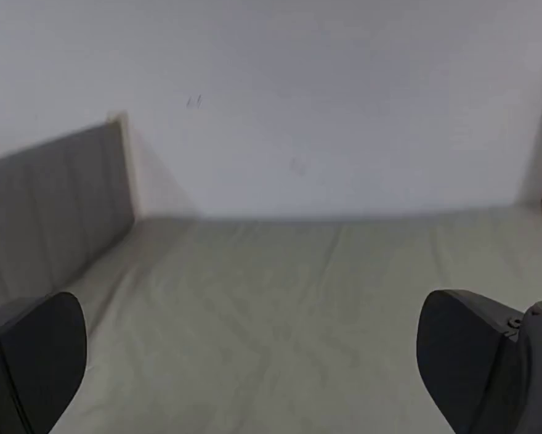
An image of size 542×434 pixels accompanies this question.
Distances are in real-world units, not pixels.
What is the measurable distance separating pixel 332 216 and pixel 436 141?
42.5 centimetres

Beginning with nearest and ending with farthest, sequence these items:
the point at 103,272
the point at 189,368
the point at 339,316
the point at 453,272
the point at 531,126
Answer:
the point at 189,368 → the point at 339,316 → the point at 453,272 → the point at 103,272 → the point at 531,126

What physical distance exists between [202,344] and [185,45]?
0.891m

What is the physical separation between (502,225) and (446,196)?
8.93 inches

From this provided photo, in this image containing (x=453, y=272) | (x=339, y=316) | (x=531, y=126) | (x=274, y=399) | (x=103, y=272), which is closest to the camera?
(x=274, y=399)

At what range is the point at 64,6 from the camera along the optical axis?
39.04 inches

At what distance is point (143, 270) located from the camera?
907 mm

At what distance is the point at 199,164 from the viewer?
1181mm

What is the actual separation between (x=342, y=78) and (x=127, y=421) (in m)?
1.018

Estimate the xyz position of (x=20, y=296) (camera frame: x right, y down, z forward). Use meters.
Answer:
(-0.564, 0.218, 0.669)

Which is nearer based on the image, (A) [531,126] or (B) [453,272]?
(B) [453,272]

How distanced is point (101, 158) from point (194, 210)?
392 millimetres

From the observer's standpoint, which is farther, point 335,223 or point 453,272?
point 335,223

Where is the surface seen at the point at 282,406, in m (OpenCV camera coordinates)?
(0.021, 0.307, 0.520)

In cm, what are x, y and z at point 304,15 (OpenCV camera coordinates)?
(10.9, -60.0, 92.8)

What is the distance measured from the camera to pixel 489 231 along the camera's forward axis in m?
0.943

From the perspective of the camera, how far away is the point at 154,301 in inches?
30.67

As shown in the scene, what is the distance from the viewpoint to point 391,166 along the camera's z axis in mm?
1095

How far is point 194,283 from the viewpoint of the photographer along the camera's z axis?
0.853 metres

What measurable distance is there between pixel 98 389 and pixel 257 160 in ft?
2.739

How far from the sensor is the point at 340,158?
110.6 centimetres

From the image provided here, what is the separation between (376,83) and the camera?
99.1 cm

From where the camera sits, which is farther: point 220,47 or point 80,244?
point 220,47
